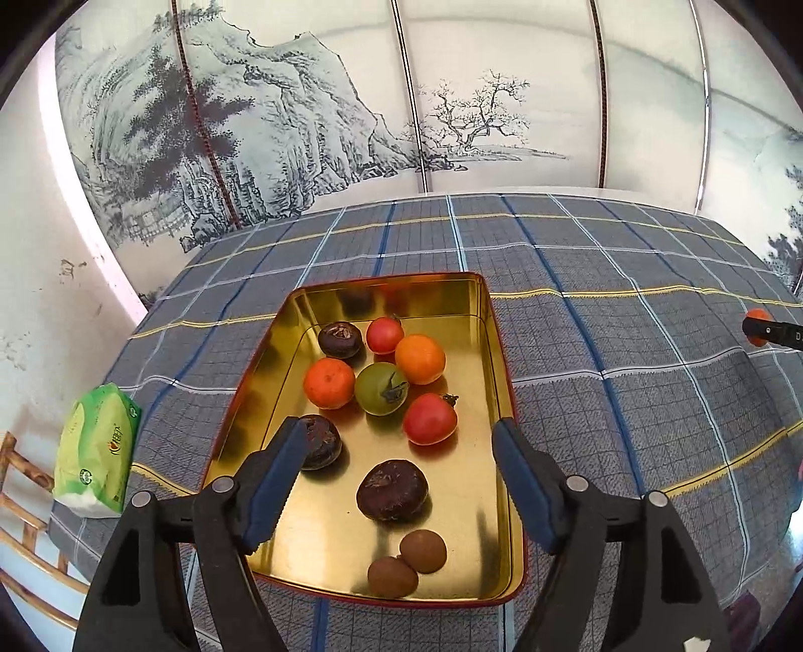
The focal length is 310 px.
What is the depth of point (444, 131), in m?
0.597
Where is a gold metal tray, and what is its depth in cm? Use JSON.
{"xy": [482, 560], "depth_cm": 13.8}
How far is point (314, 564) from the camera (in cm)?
14.6
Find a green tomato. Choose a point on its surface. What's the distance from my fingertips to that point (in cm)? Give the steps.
Where the fingertips would meet: pixel (398, 421), depth ~ 13.1 cm
Green tomato: pixel (381, 388), depth ~ 20.2 cm
Forward = object depth - fingertip depth = 20.2 - 13.1 = 7.1 cm
Right of the fingertips ~ -1.1 cm
Down from the fingertips ~ -0.3 cm
Distance = sqrt(forward**2 + right**2 + down**2) = sqrt(7.1**2 + (-1.1)**2 + (-0.3)**2) = 7.2 cm
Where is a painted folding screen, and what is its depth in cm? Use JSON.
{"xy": [351, 101], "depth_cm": 53.1}
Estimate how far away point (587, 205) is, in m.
0.469
